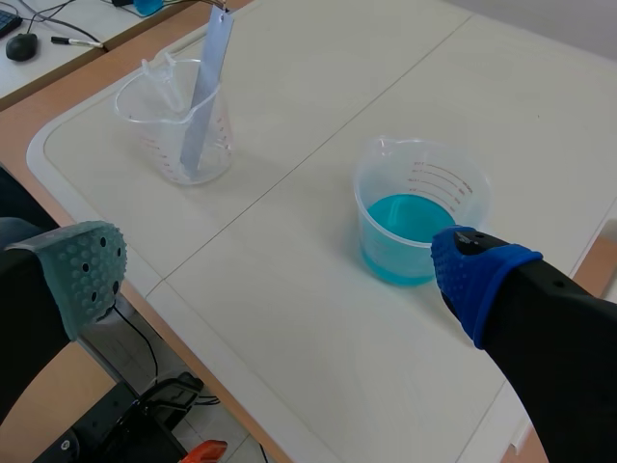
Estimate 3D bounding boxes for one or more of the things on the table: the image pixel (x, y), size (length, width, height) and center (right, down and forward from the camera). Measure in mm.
clear plastic measuring cup: [406, 192]; [93, 89, 80]; [83, -8, 293] mm

